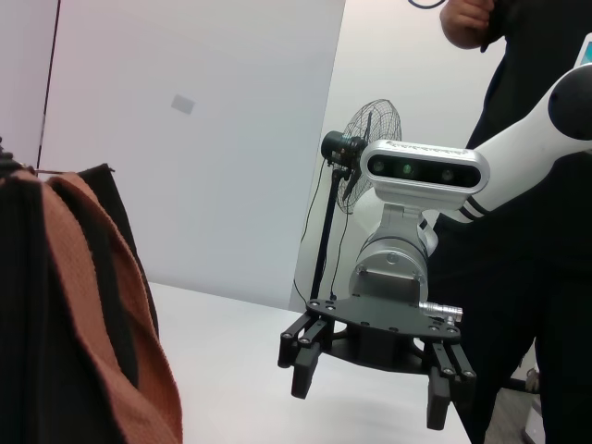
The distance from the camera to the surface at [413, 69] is 2408 mm.
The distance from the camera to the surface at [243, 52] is 777 mm.
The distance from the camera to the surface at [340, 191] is 2652 mm.
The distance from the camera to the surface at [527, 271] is 939 mm.
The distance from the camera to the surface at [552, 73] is 823 mm.
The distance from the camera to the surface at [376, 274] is 405 mm.
